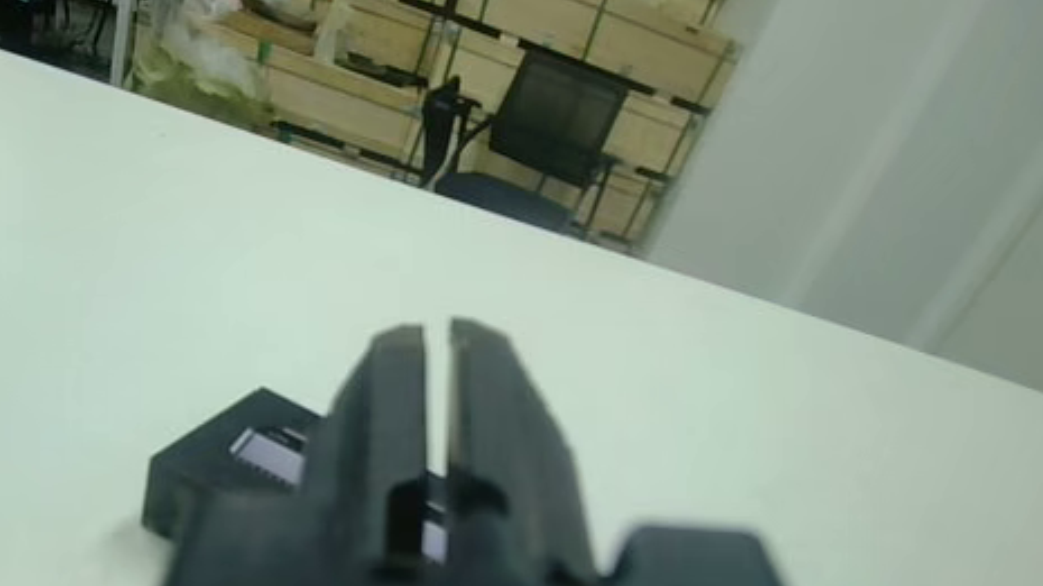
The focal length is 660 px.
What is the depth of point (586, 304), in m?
0.492
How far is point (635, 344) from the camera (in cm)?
45.4
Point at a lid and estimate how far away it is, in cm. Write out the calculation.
Location: (238, 468)
Endpoints: (143, 521), (314, 413)
Apparent size = √((314 − 143)² + (521 − 413)²) = 202 px
True size ≈ 5.8 cm
Distance = focal length × true size / apparent size = 660 × 5.8 / 202 = 19.0 cm
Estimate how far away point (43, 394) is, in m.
0.224
